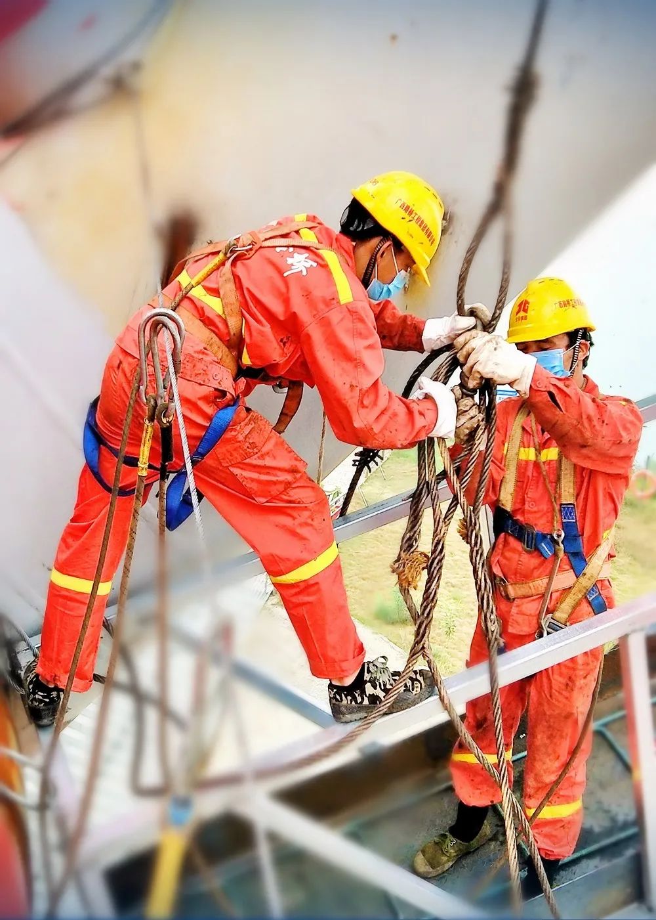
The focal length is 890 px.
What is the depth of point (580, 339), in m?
2.31
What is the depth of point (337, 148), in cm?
249.5
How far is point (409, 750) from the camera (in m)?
2.96
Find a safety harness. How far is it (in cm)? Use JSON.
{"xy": [218, 350], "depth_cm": 203.8}
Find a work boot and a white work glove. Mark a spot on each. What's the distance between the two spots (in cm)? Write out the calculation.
Work boot: at (376, 691), depth ≈ 221.1 cm
White work glove: at (493, 362), depth ≈ 197.7 cm
Difference across the image ≈ 83.0 cm
Depth difference = 221.1 − 197.7 = 23.4 cm
Straight-line distance = √(difference across the image² + depth difference²) = √(83.0² + 23.4²) = 86.2 cm
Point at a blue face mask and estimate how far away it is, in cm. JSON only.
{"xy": [389, 288], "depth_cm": 220.2}
